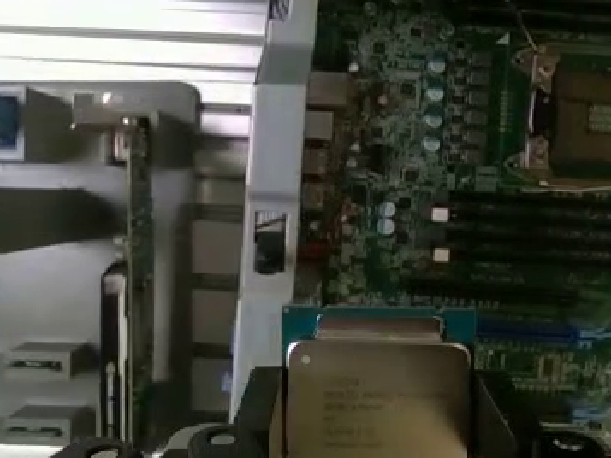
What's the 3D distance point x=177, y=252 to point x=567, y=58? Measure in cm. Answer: about 23.9 centimeters
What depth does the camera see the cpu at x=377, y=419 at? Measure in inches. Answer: about 5.8 inches
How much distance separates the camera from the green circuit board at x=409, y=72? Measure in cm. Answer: about 35.7 centimeters
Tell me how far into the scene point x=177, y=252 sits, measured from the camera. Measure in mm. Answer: about 385 millimeters
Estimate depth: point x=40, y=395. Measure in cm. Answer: about 38.6 centimeters
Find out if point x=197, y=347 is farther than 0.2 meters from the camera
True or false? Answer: true
